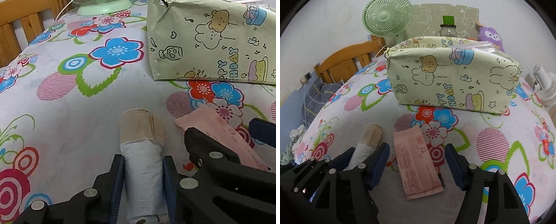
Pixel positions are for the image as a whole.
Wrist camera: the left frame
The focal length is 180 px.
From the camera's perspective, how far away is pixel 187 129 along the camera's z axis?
0.12 meters

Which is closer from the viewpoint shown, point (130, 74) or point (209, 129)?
point (209, 129)

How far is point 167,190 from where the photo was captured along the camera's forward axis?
0.285 feet

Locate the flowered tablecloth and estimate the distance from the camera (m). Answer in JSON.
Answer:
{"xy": [71, 121], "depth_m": 0.161}

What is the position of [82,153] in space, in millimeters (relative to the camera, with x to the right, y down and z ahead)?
(-45, 34, 136)

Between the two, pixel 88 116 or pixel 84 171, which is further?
pixel 88 116

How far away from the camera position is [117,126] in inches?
6.11

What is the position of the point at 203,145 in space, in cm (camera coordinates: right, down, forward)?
(3.9, 1.9, 9.7)

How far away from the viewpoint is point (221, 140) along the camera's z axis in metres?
0.13

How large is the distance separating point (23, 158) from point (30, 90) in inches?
4.12

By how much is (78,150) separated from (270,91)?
23.5 cm

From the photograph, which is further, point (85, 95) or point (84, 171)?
point (85, 95)

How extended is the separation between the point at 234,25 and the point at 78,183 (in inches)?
7.68

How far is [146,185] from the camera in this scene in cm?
9.6

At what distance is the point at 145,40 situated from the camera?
275 millimetres

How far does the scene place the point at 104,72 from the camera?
21.4 centimetres

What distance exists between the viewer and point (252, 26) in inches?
5.22

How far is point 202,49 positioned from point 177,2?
5.6 centimetres
